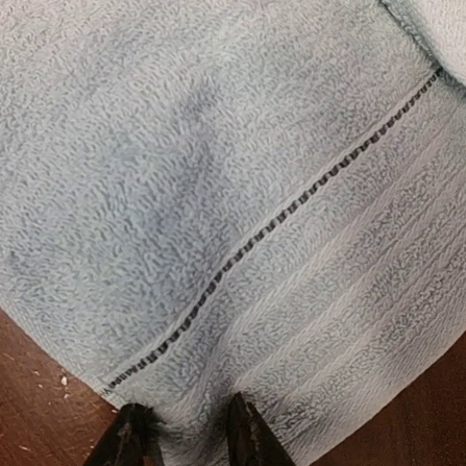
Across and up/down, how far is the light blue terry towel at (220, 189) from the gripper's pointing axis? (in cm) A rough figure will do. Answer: right: 1 and up: 6
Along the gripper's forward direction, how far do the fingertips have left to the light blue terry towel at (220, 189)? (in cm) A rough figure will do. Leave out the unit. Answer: 2
